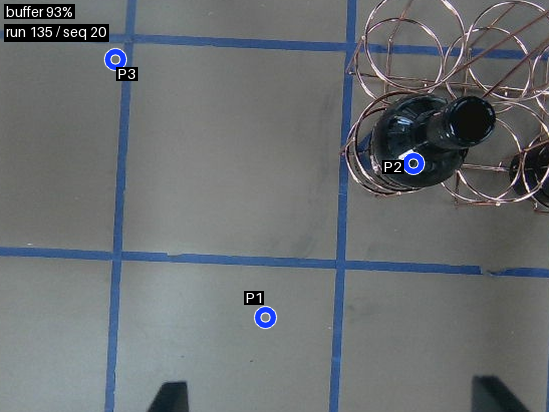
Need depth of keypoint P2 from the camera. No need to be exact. 329 mm
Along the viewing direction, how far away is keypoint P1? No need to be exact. 506 mm
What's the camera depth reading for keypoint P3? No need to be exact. 520 mm
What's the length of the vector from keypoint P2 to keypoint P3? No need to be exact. 358 mm
